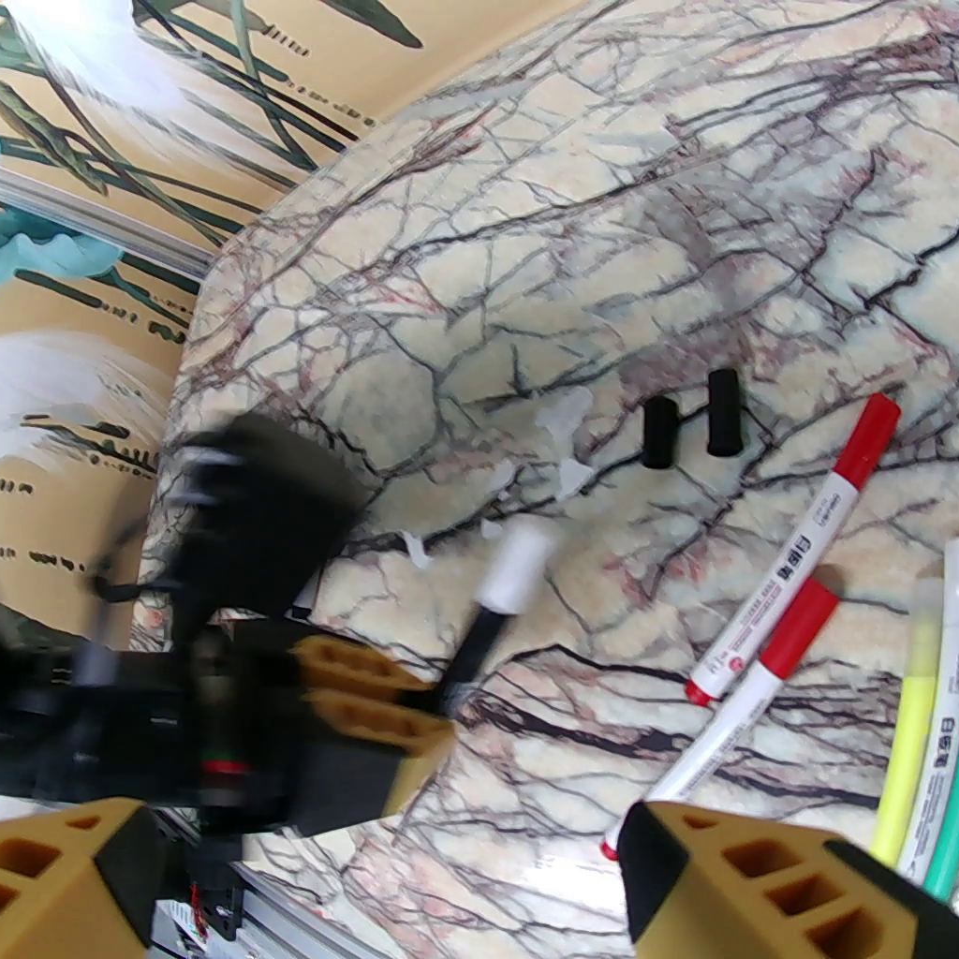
(1) If a waterline drawn on the image rose steadily from its bottom edge, which of the red cap at (872, 435) or the white cap at (510, 597) would it reach first?
Solution: the white cap
(2) Suppose a detector swapped the horizontal pixel positions of the red cap at (872, 435) and the white cap at (510, 597), with x growing rightward. Would the x-value it gives the red cap at (872, 435) be too large or too small?
Solution: too small
(3) With only leftward moves allowed in the camera's view, which of the white cap at (510, 597) or the red cap at (872, 435) should be moved to close the gap between them?
Solution: the red cap
